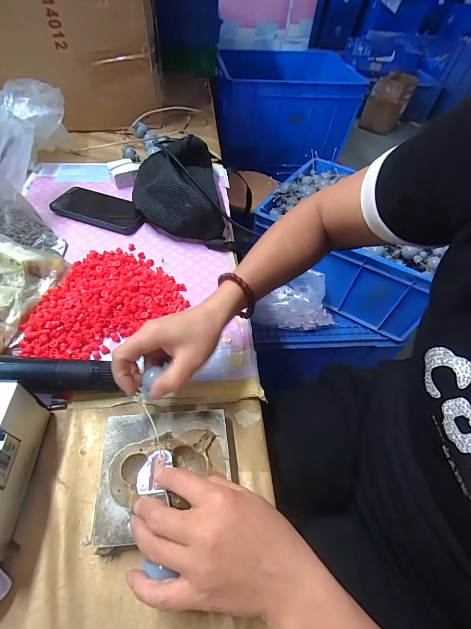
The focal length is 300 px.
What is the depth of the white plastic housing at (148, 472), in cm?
26.0
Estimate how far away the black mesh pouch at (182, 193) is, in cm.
50.7
